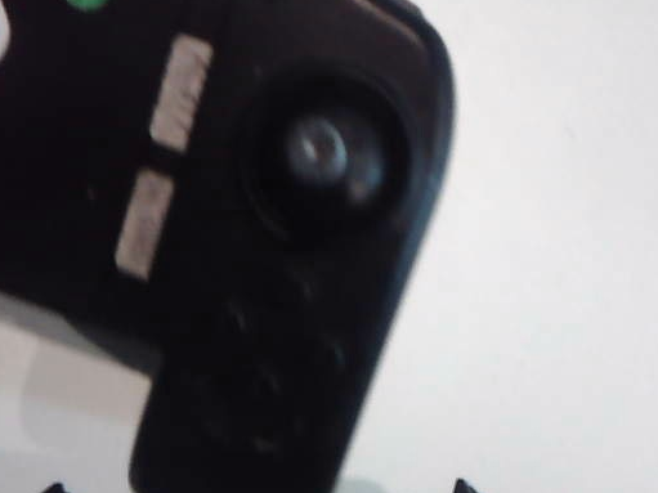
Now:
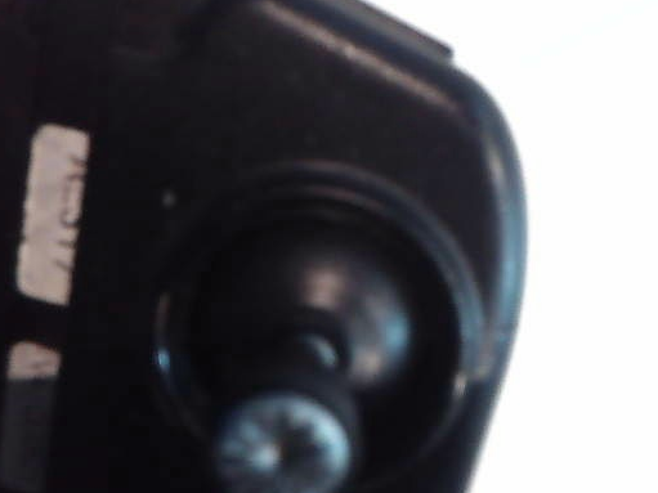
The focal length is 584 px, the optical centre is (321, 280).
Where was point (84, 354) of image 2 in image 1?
[191, 173]
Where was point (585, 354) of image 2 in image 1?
[526, 227]
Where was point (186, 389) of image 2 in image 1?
[254, 190]
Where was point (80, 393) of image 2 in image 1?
[188, 198]
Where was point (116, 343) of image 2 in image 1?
[211, 165]
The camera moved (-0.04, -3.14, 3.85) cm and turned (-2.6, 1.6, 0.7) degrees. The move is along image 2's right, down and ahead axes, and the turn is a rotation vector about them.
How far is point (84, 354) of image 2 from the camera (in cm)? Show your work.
Match in image 1: (191, 173)
Lens distortion: small
Without the rotation = (191, 173) rotated by (2.6, -1.6, -0.7) degrees = (171, 146)
Disparity in y = 146 - 354 = -208 px
Pixels from centre = 146 - 280 = -134 px
Depth = (focal length * move down - pixels from centre * move ahead) / disparity = (584 * (-3.14) - (-134) * 3.85) / (-208) = (-1833.76 - (-515.9)) / (-208) = -1317.86 / (-208) = 6.3 cm
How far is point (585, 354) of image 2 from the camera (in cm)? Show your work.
Match in image 1: (526, 227)
Lens distortion: small
Without the rotation = (526, 227) rotated by (2.6, -1.6, -0.7) degrees = (508, 198)
Disparity in y = 198 - 354 = -156 px
Pixels from centre = 198 - 280 = -82 px
Depth = (focal length * move down - pixels from centre * move ahead) / disparity = (584 * (-3.14) - (-82) * 3.85) / (-156) = (-1833.76 - (-315.7)) / (-156) = -1518.06 / (-156) = 9.7 cm
